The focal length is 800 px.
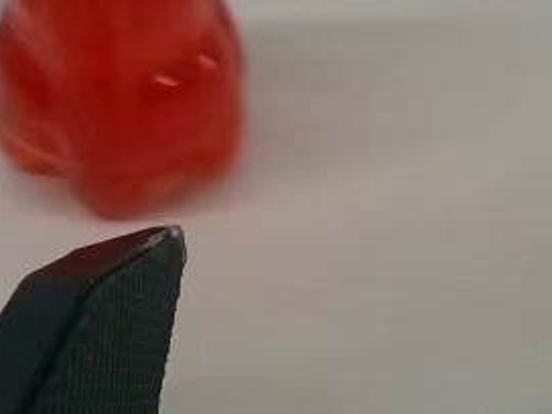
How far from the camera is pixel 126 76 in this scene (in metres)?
0.162

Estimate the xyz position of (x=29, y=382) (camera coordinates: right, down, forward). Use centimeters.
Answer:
(-1.9, 1.4, 6.7)

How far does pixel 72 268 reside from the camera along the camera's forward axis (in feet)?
0.276

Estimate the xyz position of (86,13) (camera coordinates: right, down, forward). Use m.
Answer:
(-0.034, -0.036, 0.152)

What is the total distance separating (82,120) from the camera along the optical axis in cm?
16.6

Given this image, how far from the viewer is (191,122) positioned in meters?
0.176

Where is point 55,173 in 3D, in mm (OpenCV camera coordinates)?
(-47, -7, 182)

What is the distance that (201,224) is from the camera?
0.583 feet

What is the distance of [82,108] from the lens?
164 millimetres

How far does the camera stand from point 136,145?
171mm

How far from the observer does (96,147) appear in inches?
6.64

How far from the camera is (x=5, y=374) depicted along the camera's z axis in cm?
6.8
